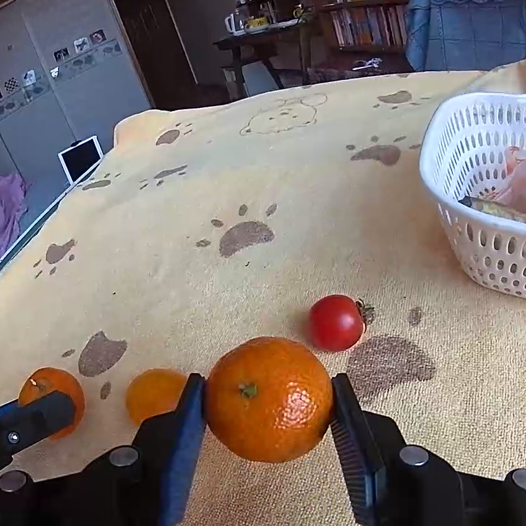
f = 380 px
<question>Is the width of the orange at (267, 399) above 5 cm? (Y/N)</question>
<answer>N</answer>
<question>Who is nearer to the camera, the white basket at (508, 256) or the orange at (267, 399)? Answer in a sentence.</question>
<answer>Of the white basket at (508, 256) and the orange at (267, 399), the camera is closer to the orange.</answer>
